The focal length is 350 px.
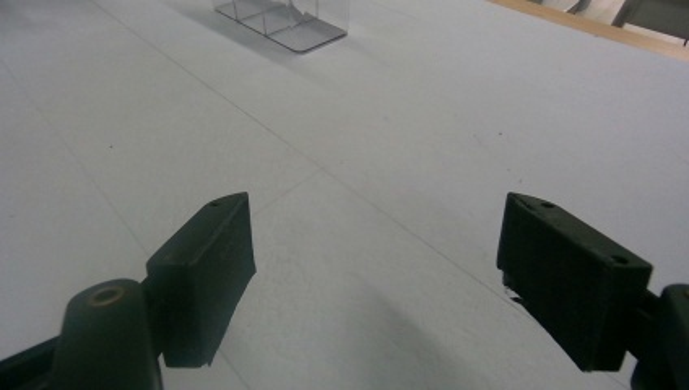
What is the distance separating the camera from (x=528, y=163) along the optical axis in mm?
201

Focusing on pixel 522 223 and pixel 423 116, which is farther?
pixel 423 116

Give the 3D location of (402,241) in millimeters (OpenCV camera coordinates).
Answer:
(27, 22, 163)

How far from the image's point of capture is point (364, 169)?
0.193 m

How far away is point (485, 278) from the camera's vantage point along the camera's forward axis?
151 mm

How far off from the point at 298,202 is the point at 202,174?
2.20 inches

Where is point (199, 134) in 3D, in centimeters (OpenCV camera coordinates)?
(-8.7, -3.6, 21.1)

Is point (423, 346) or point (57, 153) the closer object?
point (423, 346)

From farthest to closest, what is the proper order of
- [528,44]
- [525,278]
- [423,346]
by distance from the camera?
[528,44]
[423,346]
[525,278]

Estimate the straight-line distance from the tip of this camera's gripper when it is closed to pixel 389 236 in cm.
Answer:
5.6

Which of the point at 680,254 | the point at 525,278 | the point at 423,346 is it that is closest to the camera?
the point at 525,278

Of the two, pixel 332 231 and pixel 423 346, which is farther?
pixel 332 231

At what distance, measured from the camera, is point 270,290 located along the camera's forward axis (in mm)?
145

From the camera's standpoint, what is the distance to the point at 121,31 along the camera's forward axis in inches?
11.70

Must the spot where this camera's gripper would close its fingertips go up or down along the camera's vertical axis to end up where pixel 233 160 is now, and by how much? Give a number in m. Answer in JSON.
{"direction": "up", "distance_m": 0.026}

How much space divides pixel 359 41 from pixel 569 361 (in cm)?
26.3

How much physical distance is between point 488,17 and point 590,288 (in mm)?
341

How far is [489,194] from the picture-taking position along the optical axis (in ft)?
0.605

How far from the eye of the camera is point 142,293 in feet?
0.205

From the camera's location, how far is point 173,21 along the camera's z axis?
31.3 cm

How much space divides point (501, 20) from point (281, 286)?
0.326 meters

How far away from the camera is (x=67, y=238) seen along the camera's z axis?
0.159 metres

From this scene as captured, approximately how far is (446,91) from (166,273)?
0.749ft

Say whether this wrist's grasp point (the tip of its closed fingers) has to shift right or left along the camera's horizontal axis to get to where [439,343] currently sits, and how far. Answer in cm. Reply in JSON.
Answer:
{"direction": "right", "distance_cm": 2.7}

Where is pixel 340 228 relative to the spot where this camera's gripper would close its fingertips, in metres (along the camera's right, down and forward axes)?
(-0.010, 0.009, 0.055)

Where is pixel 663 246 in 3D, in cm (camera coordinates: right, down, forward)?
(15.0, 2.4, 16.5)

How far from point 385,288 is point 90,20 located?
0.351m
